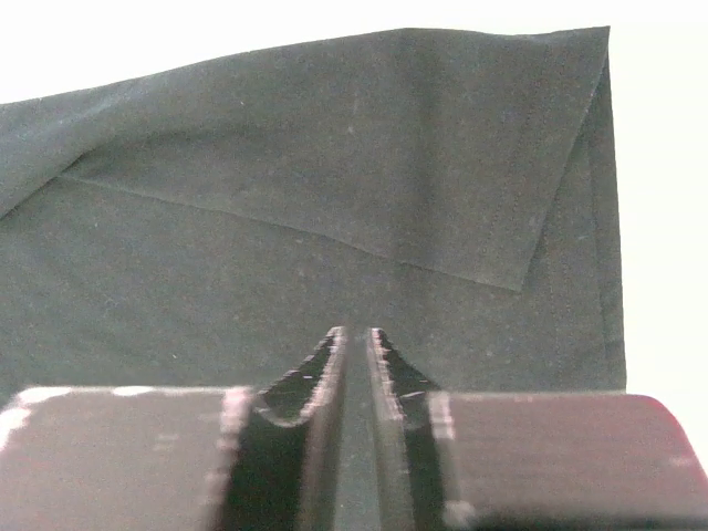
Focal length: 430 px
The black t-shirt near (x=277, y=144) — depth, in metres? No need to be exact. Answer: 0.22
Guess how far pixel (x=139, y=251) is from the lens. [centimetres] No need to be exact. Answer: 26
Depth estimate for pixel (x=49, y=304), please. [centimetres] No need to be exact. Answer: 29
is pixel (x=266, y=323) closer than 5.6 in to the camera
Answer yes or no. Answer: No
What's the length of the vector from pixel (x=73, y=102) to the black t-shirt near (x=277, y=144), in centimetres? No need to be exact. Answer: 13
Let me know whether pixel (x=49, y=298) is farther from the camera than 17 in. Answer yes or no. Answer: No
